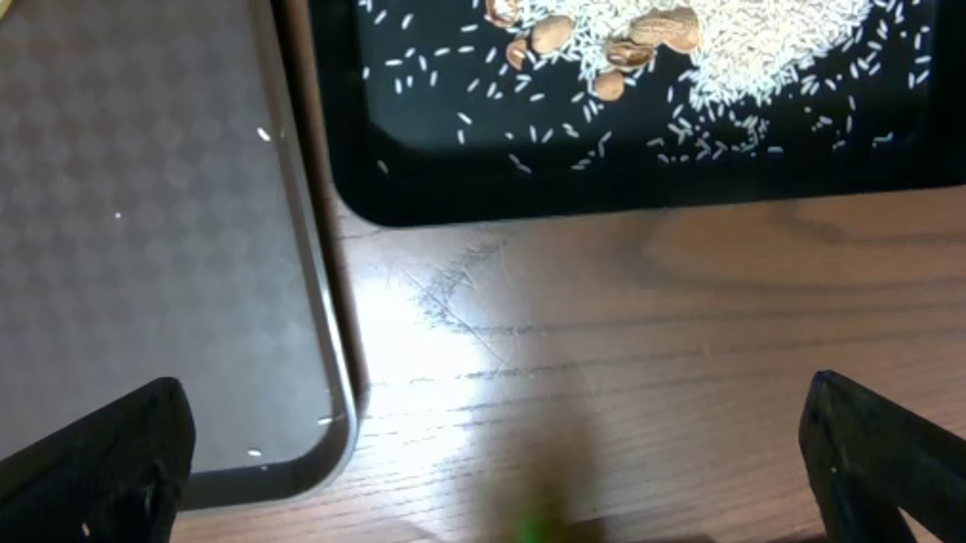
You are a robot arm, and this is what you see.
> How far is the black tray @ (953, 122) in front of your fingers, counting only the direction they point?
roughly 18.9 centimeters
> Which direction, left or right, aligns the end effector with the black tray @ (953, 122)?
right
